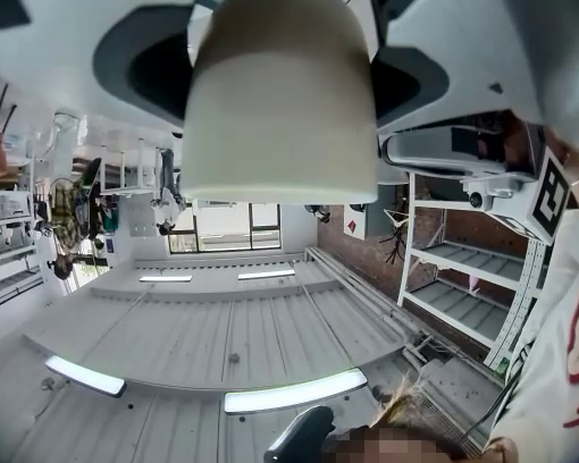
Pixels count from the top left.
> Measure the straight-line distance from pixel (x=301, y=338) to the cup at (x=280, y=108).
281 centimetres
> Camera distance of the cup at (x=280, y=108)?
5 centimetres
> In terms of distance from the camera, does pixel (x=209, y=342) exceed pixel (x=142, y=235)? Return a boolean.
false
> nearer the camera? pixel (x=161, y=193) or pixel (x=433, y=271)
pixel (x=433, y=271)
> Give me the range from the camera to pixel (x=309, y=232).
518 centimetres
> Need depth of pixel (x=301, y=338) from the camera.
234 centimetres
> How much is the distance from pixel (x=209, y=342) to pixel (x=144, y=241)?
394 centimetres
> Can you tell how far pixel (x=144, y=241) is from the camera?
420 centimetres
